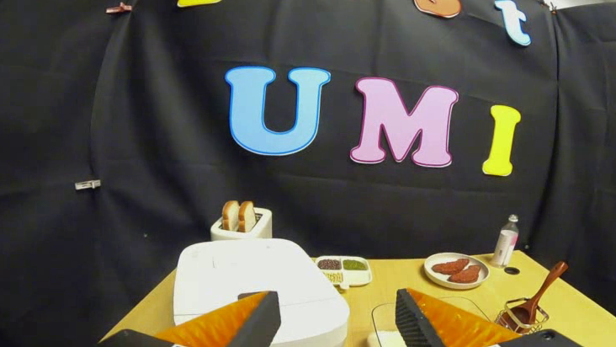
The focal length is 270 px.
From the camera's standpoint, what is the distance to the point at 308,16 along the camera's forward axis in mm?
710

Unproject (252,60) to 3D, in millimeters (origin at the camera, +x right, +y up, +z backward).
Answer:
(-178, 391, -748)

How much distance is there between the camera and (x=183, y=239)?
81.5 centimetres

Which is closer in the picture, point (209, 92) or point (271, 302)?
point (271, 302)

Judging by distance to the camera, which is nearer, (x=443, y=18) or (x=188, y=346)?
(x=188, y=346)

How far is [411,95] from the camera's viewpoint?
0.749m

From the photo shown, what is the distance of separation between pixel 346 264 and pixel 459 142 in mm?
549

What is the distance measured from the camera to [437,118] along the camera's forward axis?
0.749 metres

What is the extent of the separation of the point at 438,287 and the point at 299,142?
59.5 centimetres

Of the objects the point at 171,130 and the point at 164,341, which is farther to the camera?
the point at 171,130

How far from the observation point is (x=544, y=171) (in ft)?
2.381

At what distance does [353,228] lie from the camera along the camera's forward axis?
2.626 feet

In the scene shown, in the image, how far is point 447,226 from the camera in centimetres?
78.6

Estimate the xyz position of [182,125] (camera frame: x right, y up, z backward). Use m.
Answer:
(-0.395, 0.166, -0.765)

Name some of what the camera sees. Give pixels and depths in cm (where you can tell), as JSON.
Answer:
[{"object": "rice cooker", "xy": [302, 318], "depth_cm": 28.1}, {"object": "toaster", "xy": [252, 233]}, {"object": "small bottle", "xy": [507, 241], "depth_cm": 61.8}]

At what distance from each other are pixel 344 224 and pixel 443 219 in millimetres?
327

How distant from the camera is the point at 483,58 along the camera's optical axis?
0.685 meters

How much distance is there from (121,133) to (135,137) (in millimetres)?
58
